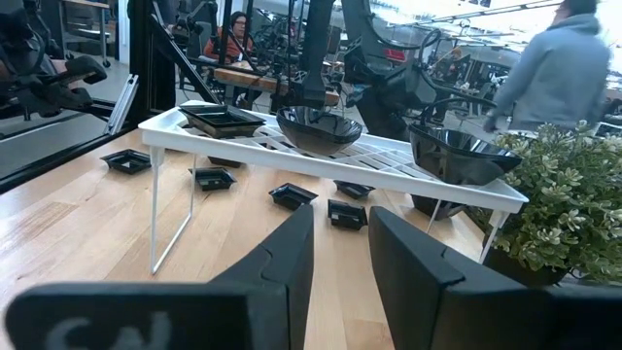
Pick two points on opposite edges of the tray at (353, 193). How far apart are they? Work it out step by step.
Real size: about 5.8 cm
Opposite edges: (337, 187), (368, 194)
Size in the image = sqrt((368 - 337)^2 + (194 - 187)^2) = 32 px
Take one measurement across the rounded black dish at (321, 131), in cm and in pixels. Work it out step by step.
Real size: about 7.0 cm
Opposite edges: (277, 120), (354, 141)
Size in the image = sqrt((354 - 277)^2 + (141 - 120)^2) = 80 px
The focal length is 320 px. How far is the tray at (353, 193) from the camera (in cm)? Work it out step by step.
Distance = focal length * real size / size in the image = 320 * 5.8 / 32 = 58.0 cm
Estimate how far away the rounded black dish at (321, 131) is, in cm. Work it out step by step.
Distance = focal length * real size / size in the image = 320 * 7.0 / 80 = 28.0 cm
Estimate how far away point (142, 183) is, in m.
0.448
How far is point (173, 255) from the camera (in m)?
0.325
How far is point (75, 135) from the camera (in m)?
0.543
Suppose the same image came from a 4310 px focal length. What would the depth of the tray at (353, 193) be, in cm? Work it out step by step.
Distance = focal length * real size / size in the image = 4310 * 5.8 / 32 = 781.2 cm
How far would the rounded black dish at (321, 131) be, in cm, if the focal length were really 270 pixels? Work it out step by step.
Distance = focal length * real size / size in the image = 270 * 7.0 / 80 = 23.6 cm
